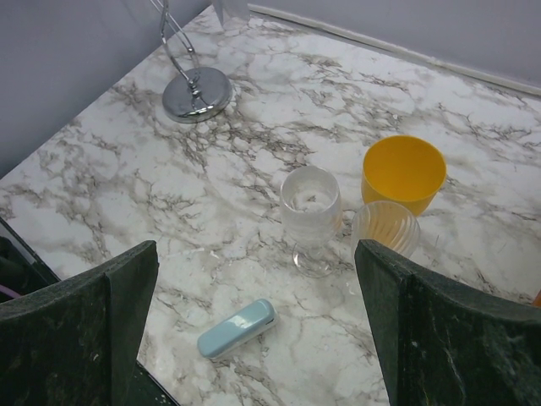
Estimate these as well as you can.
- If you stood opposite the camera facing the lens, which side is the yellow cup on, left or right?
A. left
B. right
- A.
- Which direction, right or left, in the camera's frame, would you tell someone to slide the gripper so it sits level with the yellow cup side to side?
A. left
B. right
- B.
